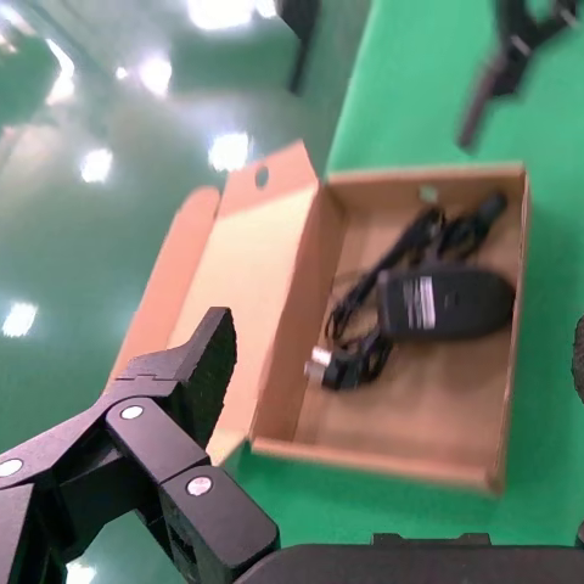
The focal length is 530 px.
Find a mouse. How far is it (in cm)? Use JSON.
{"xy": [444, 302], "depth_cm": 37.2}
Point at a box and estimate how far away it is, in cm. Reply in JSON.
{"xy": [391, 451], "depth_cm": 38.6}
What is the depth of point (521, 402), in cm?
37.0
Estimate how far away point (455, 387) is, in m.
0.385
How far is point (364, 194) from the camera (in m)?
0.461
